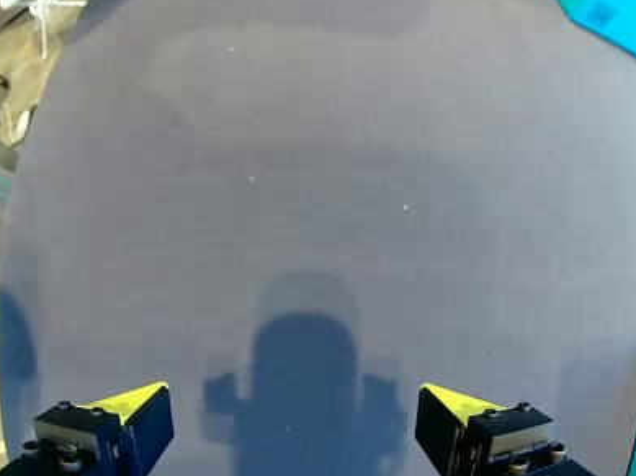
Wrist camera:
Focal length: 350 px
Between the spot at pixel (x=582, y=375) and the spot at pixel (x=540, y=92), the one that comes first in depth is the spot at pixel (x=582, y=375).
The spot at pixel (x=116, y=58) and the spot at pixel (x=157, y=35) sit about 1.9 in from each other.
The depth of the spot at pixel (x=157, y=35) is 10.8 in.
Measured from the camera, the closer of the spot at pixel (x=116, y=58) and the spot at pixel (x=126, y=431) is the spot at pixel (x=126, y=431).
